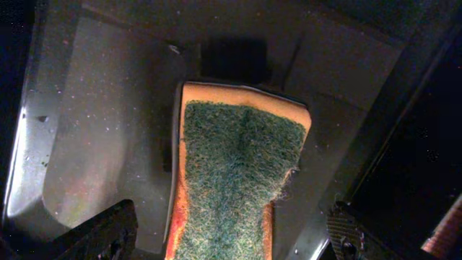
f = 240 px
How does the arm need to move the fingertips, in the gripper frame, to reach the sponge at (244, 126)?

Right 0.006 metres, then up 0.029 metres, then forward 0.021 metres.

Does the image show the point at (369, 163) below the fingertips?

No.

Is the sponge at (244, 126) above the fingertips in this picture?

Yes.

